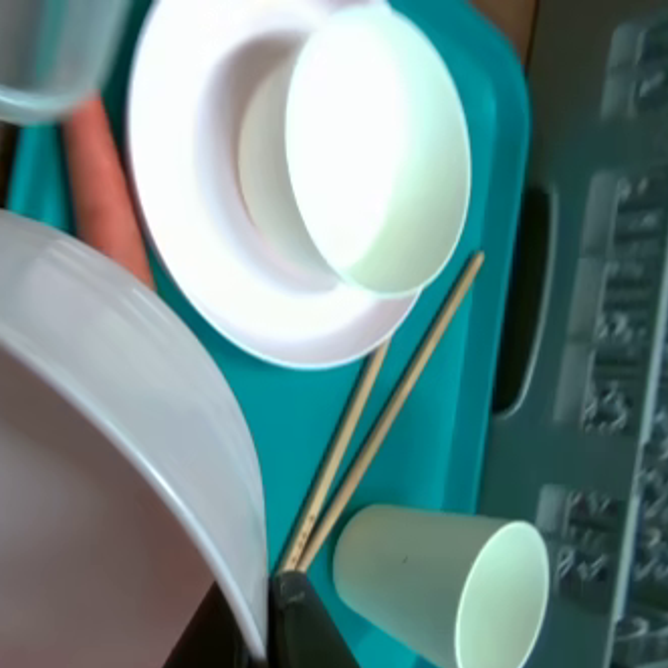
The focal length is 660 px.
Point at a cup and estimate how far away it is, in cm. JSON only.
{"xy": [438, 574], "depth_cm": 28.4}
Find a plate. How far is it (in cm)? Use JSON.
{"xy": [295, 315], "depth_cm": 30.8}
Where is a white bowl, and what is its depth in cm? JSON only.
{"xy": [354, 132], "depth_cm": 32.3}
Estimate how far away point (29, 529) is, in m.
0.14
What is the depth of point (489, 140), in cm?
41.0
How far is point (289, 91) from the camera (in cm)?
24.4
